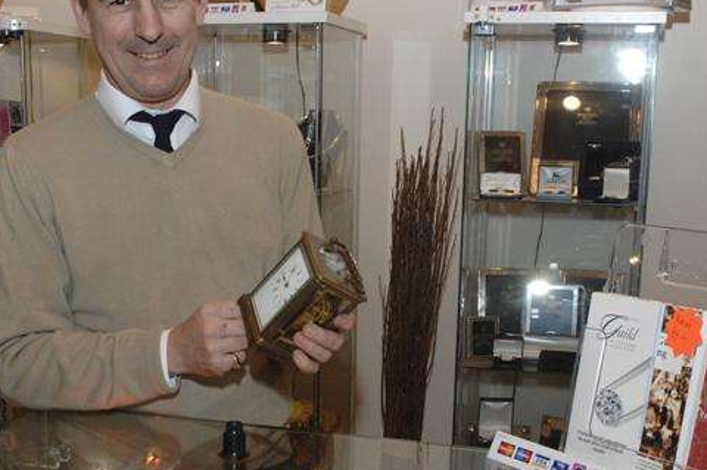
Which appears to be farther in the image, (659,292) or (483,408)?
(483,408)

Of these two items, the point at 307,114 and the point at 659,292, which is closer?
the point at 659,292

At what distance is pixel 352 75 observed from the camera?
399cm

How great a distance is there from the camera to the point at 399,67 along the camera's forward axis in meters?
4.04

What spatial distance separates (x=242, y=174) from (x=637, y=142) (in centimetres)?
167

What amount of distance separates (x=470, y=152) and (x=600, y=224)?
0.53 m

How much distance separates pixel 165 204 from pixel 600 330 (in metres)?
1.10

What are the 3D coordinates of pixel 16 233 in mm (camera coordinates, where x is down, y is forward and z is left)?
(-3, 2145, 718)

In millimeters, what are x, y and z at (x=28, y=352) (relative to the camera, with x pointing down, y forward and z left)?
(234, 1984, 647)

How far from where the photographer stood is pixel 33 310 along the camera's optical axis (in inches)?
81.2

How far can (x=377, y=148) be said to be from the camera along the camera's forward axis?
4.08m

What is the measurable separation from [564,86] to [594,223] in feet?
1.62

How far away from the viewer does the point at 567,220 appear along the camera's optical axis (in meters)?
3.68

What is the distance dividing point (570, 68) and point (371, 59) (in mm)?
830

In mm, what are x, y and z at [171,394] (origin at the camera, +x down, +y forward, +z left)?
(318, 1992, 363)

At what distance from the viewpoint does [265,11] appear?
3626 millimetres

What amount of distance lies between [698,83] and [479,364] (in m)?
1.30

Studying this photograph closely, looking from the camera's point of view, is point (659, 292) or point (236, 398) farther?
point (236, 398)

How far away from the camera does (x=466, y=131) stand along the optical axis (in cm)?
363

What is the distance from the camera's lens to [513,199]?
3626mm

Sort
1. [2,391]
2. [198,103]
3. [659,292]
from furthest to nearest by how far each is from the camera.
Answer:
1. [198,103]
2. [2,391]
3. [659,292]

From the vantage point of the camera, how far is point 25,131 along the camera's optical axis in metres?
2.33

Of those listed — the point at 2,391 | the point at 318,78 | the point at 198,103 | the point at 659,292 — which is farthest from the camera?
the point at 318,78
